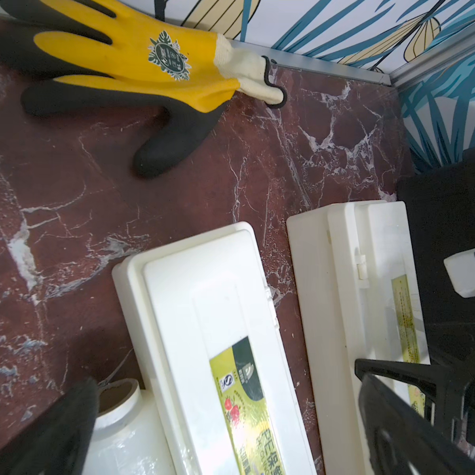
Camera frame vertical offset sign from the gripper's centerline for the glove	Up.
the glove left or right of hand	Left.
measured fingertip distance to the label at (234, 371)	0.068 m.
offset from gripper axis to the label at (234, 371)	Right: 0.005 m, then down: 0.051 m.
